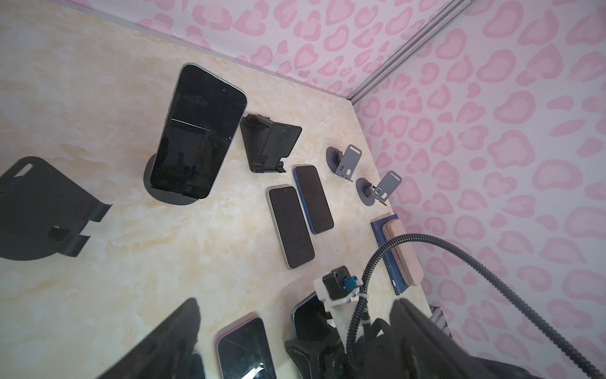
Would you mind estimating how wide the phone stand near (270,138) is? 10 cm.
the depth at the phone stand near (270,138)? 37 cm.
